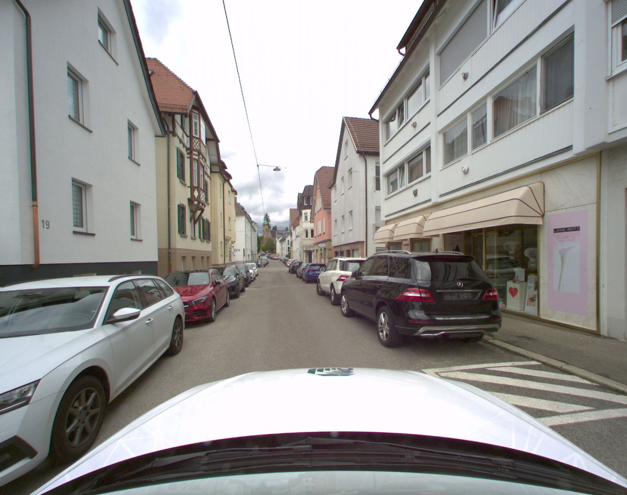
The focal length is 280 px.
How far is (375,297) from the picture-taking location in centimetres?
535

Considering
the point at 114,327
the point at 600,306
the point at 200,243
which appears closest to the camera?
the point at 114,327

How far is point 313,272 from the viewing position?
64.2 feet

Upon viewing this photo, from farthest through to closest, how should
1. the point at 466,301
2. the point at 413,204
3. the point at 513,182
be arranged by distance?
1. the point at 413,204
2. the point at 513,182
3. the point at 466,301

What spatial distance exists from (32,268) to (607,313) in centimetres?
1165

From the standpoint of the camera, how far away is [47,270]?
6.89 metres

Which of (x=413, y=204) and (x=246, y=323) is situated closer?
(x=246, y=323)

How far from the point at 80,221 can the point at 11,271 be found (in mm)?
2793

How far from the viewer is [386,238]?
12723 mm

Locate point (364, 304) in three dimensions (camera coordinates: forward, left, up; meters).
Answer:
(6.22, -1.16, -1.27)

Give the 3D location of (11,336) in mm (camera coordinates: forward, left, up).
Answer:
(2582, 2673, -782)

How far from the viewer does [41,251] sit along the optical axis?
6667 millimetres

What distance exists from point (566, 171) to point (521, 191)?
31.4 inches

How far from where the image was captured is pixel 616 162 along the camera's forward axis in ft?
15.5

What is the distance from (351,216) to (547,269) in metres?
16.7

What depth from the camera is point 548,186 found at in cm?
585

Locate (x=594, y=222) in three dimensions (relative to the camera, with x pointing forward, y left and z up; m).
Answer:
(4.95, -5.21, 0.45)

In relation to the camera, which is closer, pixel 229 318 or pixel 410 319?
pixel 410 319

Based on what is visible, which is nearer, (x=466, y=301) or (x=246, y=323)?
(x=466, y=301)

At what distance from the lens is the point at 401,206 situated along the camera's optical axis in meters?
12.7

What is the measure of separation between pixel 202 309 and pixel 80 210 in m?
5.16

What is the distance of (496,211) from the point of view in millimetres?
6334

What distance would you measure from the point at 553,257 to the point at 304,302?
7604 mm
